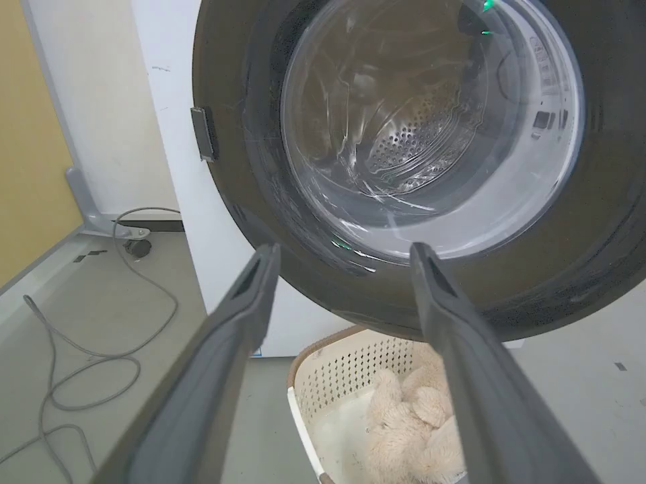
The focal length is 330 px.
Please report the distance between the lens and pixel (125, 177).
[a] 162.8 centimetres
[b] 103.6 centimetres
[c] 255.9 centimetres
[b]
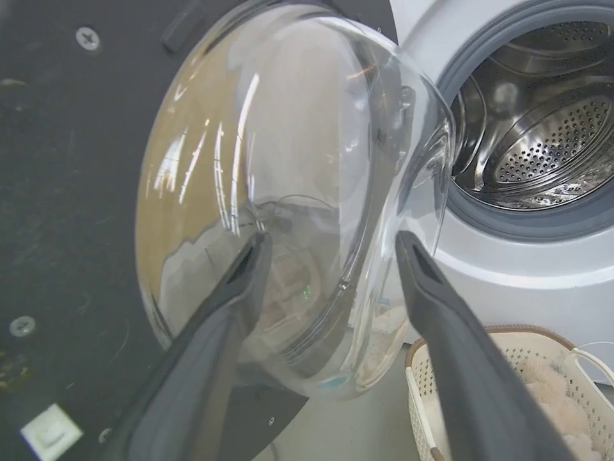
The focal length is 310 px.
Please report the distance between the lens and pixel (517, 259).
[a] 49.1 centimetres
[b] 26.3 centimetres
[a]
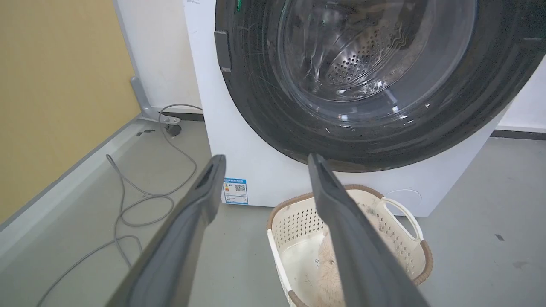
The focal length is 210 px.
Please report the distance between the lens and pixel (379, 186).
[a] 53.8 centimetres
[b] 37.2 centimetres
[a]
